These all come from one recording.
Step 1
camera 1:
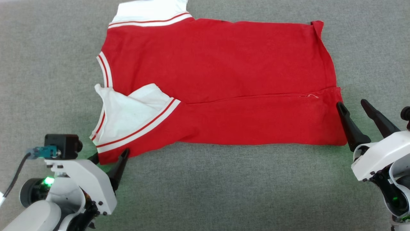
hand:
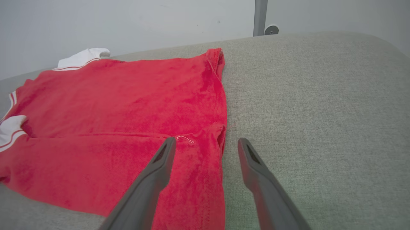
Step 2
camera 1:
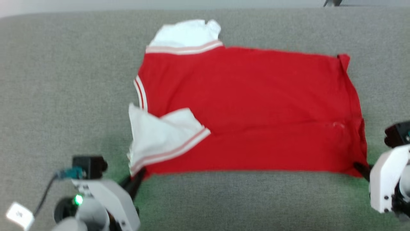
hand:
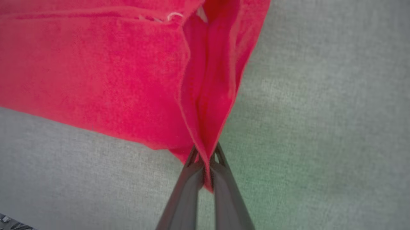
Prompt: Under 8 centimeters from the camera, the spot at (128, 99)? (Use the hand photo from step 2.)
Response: no

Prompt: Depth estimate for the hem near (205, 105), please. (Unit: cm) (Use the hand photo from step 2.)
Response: about 10.4 centimeters

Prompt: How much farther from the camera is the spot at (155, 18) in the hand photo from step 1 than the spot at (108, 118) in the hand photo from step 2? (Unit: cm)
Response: 35.0 centimeters

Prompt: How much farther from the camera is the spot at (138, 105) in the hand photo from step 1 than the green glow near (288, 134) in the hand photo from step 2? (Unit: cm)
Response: 11.2 centimeters

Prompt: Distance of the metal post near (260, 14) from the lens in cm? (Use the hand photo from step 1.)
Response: about 45.5 centimeters

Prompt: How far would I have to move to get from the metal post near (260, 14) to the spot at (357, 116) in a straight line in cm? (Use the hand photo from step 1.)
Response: about 41.1 centimeters

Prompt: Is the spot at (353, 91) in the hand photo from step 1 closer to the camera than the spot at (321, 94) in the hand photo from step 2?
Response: no

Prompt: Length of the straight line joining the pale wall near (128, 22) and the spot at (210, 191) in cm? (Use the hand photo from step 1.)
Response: about 54.5 centimeters

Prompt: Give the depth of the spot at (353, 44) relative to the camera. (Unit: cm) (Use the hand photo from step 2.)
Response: about 10.4 centimeters

